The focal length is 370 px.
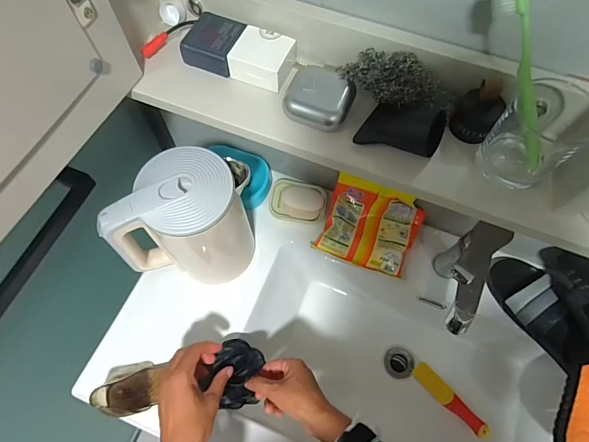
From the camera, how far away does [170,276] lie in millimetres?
671

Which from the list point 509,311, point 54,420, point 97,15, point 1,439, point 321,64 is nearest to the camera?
point 97,15

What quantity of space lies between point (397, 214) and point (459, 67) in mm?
333

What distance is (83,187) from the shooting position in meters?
0.578

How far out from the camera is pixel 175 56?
44.6 centimetres

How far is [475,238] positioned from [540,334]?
0.235 meters

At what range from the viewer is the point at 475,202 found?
0.380m

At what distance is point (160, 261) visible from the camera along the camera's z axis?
598mm

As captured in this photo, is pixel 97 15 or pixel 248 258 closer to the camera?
pixel 97 15

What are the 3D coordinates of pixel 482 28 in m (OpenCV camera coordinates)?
(0.183, -0.188, 0.364)

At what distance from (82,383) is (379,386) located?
514 mm

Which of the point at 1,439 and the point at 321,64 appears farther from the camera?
the point at 1,439

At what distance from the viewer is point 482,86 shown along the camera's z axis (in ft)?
1.211

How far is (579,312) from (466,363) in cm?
26.8

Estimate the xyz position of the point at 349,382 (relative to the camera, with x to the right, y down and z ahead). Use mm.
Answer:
(105, 308, 713)

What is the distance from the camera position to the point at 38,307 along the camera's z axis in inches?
36.08

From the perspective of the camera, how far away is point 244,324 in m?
0.640

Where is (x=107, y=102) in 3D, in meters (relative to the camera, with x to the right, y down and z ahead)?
(-0.202, -0.128, 0.403)

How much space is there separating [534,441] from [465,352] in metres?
0.176

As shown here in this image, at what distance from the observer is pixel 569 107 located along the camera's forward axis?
372mm

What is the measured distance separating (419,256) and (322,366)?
283mm

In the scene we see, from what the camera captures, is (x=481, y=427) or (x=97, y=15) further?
(x=481, y=427)

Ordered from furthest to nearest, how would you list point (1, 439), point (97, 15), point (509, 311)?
1. point (1, 439)
2. point (509, 311)
3. point (97, 15)
